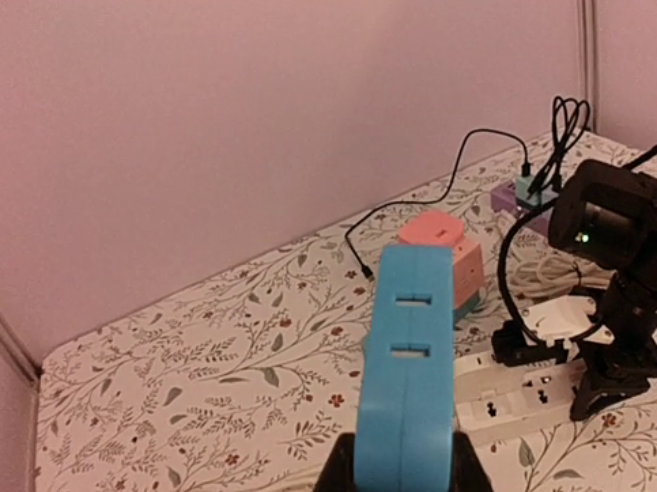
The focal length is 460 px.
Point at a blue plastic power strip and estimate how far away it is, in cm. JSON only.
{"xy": [407, 386], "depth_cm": 7.8}
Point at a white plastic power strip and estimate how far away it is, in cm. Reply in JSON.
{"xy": [506, 400], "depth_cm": 40.3}
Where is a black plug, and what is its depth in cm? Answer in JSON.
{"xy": [517, 343], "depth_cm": 34.9}
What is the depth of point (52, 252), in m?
0.533
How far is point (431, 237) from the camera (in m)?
0.501
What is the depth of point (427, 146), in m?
0.799
